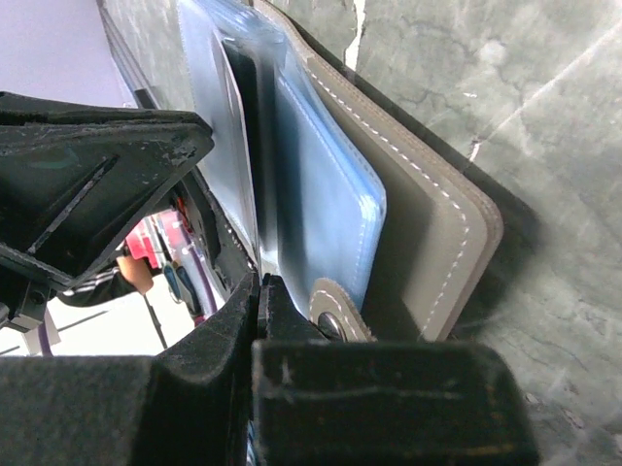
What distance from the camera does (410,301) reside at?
96 mm

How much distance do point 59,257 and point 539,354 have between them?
0.546ft

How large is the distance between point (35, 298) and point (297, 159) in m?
0.12

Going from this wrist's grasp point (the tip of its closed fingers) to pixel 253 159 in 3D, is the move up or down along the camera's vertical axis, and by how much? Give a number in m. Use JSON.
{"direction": "up", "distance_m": 0.042}

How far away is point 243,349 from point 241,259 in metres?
0.19

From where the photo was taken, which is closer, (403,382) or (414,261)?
(403,382)

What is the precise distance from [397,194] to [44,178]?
0.13 m

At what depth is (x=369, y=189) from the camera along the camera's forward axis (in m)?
0.08

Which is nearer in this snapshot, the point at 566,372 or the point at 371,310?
the point at 566,372

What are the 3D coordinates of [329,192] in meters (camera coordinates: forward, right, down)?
(0.099, 0.004, -0.009)

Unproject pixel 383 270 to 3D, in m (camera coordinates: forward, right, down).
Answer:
(0.102, 0.017, 0.009)

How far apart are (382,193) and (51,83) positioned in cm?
60.8

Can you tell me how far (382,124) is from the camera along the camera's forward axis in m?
0.09

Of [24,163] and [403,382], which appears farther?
[24,163]

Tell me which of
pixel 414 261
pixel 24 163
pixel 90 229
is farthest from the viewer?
pixel 90 229

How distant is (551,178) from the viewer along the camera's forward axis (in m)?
0.06

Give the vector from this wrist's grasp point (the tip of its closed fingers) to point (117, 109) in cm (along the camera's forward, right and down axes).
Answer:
(0.5, -5.7, -6.5)

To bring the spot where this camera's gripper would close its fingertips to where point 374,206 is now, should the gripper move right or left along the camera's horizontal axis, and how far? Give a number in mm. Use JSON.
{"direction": "right", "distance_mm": 29}

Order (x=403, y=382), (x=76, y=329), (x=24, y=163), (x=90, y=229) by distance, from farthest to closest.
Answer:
(x=76, y=329) → (x=90, y=229) → (x=24, y=163) → (x=403, y=382)

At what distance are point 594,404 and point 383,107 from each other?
0.07m

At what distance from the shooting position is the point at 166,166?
0.528 feet

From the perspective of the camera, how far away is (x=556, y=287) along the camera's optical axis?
6.9 centimetres

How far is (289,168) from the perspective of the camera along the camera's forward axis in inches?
4.78

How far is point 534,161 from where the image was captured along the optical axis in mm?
65

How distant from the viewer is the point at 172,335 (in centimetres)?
282.7

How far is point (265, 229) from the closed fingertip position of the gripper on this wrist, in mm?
20

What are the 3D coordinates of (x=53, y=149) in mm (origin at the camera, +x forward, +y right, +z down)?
(141, -90, -29)
